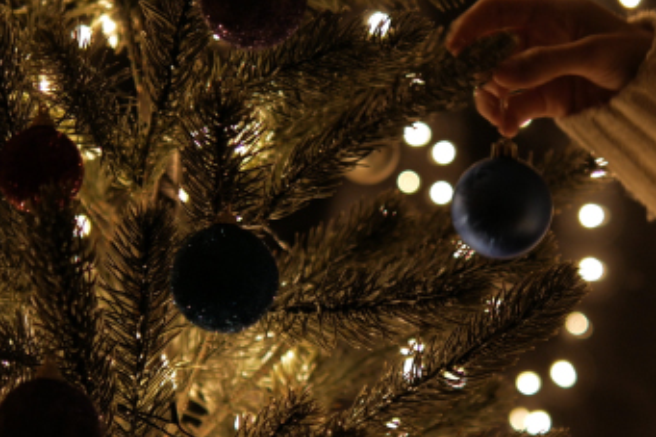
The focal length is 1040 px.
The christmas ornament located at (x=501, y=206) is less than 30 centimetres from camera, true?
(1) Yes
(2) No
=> 2
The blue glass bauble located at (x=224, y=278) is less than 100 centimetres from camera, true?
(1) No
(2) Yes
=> 2
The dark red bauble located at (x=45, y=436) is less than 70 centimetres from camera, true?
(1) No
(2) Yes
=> 2
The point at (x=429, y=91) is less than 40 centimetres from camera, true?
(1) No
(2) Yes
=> 1
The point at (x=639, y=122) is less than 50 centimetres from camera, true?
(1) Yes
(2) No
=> 2
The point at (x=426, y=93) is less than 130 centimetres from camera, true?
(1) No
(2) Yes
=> 2
